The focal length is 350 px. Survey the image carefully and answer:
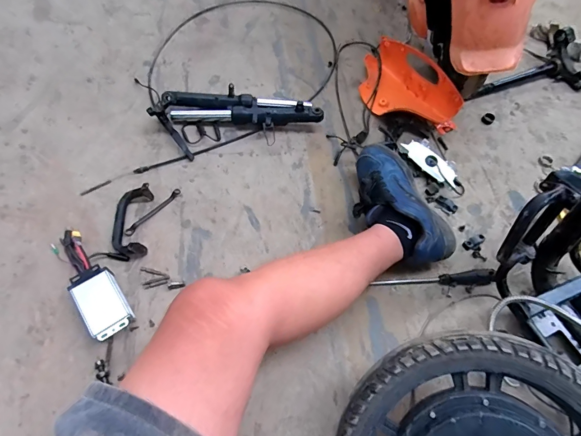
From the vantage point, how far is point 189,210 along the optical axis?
742 mm

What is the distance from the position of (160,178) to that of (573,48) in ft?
3.96

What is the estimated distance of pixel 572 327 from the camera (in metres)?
0.66

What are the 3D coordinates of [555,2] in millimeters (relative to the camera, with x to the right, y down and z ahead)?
(914, -741, 1223)

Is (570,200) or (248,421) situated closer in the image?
(570,200)

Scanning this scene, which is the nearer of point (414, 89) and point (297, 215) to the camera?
point (297, 215)

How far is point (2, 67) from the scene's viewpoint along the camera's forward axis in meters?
0.87

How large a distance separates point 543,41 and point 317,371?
45.21 inches

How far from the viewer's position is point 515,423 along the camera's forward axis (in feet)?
1.45

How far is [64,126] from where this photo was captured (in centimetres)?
84.7

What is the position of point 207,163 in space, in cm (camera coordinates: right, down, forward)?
(-18.9, -12.5, 80.9)

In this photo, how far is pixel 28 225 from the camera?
0.70 m

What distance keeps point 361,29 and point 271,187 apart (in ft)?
2.09

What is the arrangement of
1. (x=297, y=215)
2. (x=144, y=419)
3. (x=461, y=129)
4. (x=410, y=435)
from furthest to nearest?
(x=461, y=129) → (x=297, y=215) → (x=410, y=435) → (x=144, y=419)

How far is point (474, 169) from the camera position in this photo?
2.811ft

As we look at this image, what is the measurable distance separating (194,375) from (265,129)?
60.0 cm

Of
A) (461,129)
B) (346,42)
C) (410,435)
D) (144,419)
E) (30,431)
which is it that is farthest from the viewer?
(346,42)

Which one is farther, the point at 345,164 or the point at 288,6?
the point at 288,6

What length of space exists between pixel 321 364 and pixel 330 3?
1.09 meters

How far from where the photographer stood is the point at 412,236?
655 mm

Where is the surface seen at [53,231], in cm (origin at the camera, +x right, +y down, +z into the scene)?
(-46.1, 2.7, 68.8)

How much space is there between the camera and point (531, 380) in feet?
1.46

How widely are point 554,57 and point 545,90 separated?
10.1cm
